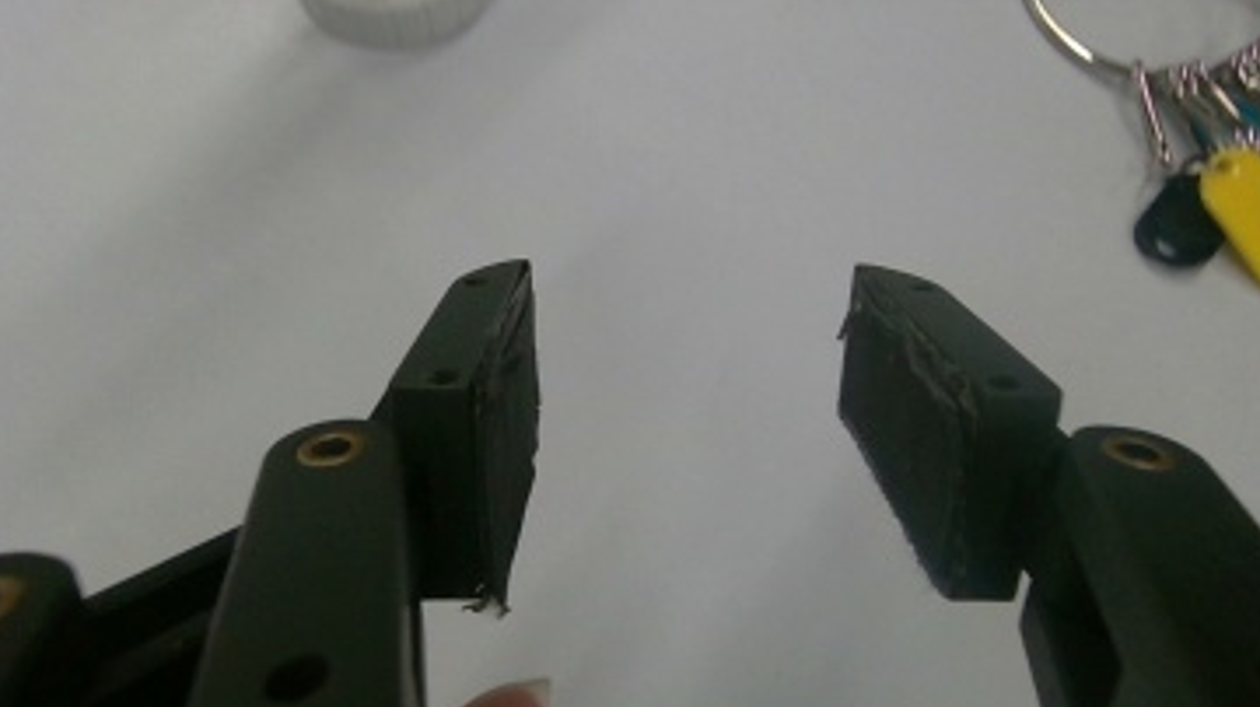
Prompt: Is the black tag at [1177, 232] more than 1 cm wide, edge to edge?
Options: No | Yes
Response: Yes

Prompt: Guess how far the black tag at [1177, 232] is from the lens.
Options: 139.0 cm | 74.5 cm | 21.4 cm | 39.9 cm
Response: 21.4 cm

